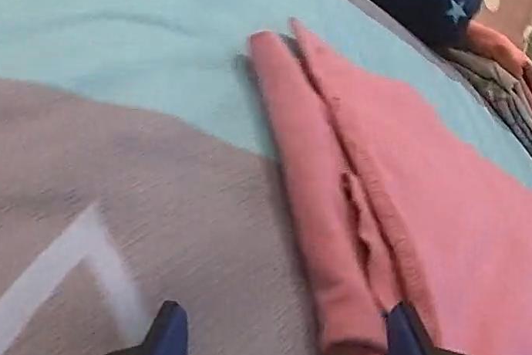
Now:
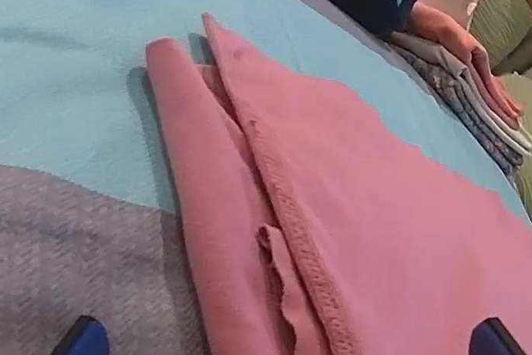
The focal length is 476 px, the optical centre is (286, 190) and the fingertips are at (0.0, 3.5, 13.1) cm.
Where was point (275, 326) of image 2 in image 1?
[354, 243]
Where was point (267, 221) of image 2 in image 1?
[348, 170]
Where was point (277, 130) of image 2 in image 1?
[355, 108]
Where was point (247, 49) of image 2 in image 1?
[327, 48]
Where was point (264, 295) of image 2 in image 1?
[345, 220]
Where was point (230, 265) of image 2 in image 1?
[320, 192]
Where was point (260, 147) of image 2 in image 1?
[341, 117]
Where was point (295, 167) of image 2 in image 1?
[370, 134]
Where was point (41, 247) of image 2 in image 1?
[175, 168]
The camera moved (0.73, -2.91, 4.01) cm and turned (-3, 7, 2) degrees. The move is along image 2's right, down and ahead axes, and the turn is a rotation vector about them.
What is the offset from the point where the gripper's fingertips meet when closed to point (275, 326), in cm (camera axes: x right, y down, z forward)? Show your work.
In image 1: (354, 243)
Lens distortion: small
Corrected for the turn = (354, 243) rotated by (3, -7, -2) degrees = (297, 216)
Shift in y = 216 − 326 = -110 px
Pixels from centre = 216 − 190 = 26 px
Depth = (focal length × move down − pixels from centre × move ahead) / shift = (476 × (-2.91) − 26 × 4.01) / (-110) = (-1385.16 − 104.26) / (-110) = -1489.42 / (-110) = 13.5 cm
Right of the camera = (x − centre x) × depth / focal length = (275 − 286) × 13.5 / 476 = -0.3 cm
Down from the camera = (y − centre y) × depth / focal length = (326 − 190) × 13.5 / 476 = 3.9 cm
Offset = (right, down, depth) − fingertips = (-0.3, 3.9, 13.5) − (0.0, 3.5, 13.1) = (-0.3, 0.4, 0.4) cm
If I closed now, would that point be between the fingertips? yes
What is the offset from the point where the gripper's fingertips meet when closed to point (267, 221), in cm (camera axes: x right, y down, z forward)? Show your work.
In image 1: (348, 170)
Lens distortion: small
Corrected for the turn = (348, 170) rotated by (3, -7, -2) degrees = (288, 144)
Shift in y = 144 − 221 = -77 px
Pixels from centre = 144 − 190 = -46 px
Depth = (focal length × move down − pixels from centre × move ahead) / shift = (476 × (-2.91) − (-46) × 4.01) / (-77) = (-1385.16 − (-184.46)) / (-77) = -1200.7 / (-77) = 15.6 cm
Right of the camera = (x − centre x) × depth / focal length = (267 − 286) × 15.6 / 476 = -0.6 cm
Down from the camera = (y − centre y) × depth / focal length = (221 − 190) × 15.6 / 476 = 1.0 cm
Offset = (right, down, depth) − fingertips = (-0.6, 1.0, 15.6) − (0.0, 3.5, 13.1) = (-0.6, -2.5, 2.5) cm
If I closed now, would that point be between the fingertips? no
